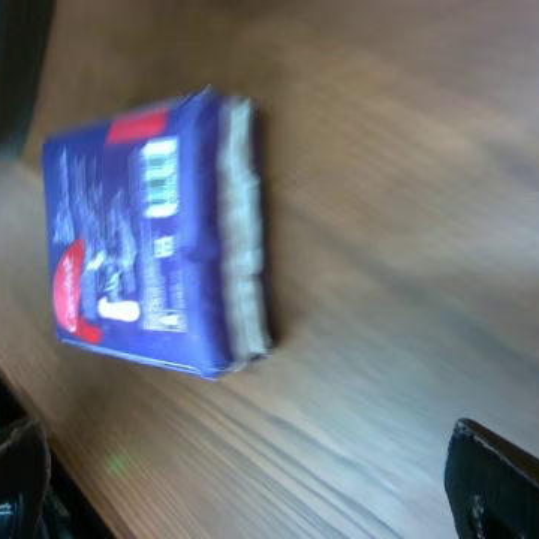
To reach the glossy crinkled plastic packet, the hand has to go left.
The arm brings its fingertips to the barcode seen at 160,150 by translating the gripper 3.8 centimeters left, 2.9 centimeters up and 14.4 centimeters forward.
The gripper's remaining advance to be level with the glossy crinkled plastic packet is 14.2 centimeters.
